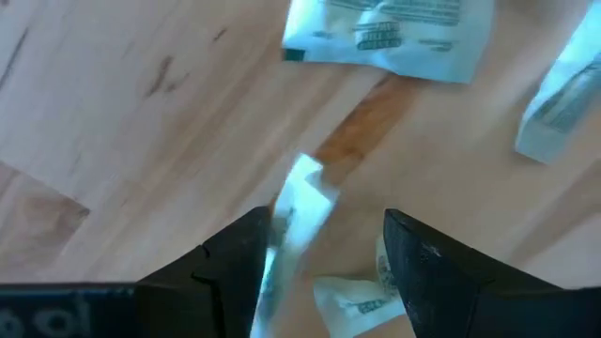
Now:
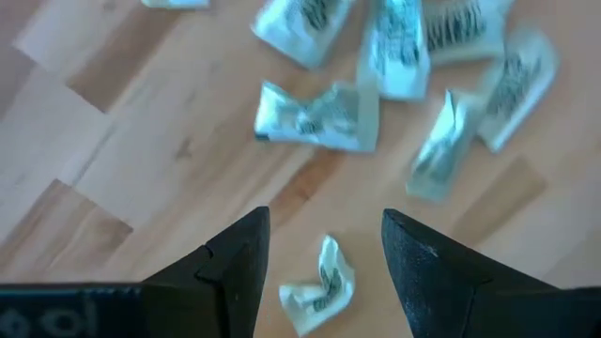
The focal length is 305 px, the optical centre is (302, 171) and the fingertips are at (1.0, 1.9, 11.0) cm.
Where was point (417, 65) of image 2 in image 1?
out of view
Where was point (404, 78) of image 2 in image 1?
out of view
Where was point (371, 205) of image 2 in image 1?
[456, 166]
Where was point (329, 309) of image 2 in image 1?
[382, 310]
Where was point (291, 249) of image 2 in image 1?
[335, 232]
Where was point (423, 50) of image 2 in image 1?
out of view
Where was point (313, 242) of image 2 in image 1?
[367, 222]
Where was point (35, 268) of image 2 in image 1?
out of view
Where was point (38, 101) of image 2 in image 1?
out of view
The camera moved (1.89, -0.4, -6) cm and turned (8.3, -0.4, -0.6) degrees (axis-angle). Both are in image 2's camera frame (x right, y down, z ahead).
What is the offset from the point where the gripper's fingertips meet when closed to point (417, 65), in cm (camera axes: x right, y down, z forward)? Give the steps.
Same point in image 1: out of view, so can't triangulate
Depth by eye ~ 14.6 cm
Right of the camera = (x - centre x) * depth / focal length = (417 - 302) * 14.6 / 305 = 5.5 cm
Down from the camera = (y - centre y) * depth / focal length = (65 - 171) * 14.6 / 305 = -5.1 cm
From the fingertips = (right, down, depth) - fingertips = (5.5, -5.1, 14.6) - (1.0, 1.9, 11.0) = (4.5, -7.0, 3.6) cm
If I closed now, would that point be between the fingertips? no
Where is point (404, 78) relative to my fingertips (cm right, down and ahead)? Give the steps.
Same point in image 1: out of view, so can't triangulate
Depth by eye ~ 14.9 cm
Right of the camera = (x - centre x) * depth / focal length = (404 - 302) * 14.9 / 305 = 5.0 cm
Down from the camera = (y - centre y) * depth / focal length = (78 - 171) * 14.9 / 305 = -4.5 cm
From the fingertips = (right, down, depth) - fingertips = (5.0, -4.5, 14.9) - (1.0, 1.9, 11.0) = (4.0, -6.4, 3.9) cm
If I closed now, would that point be between the fingertips? no
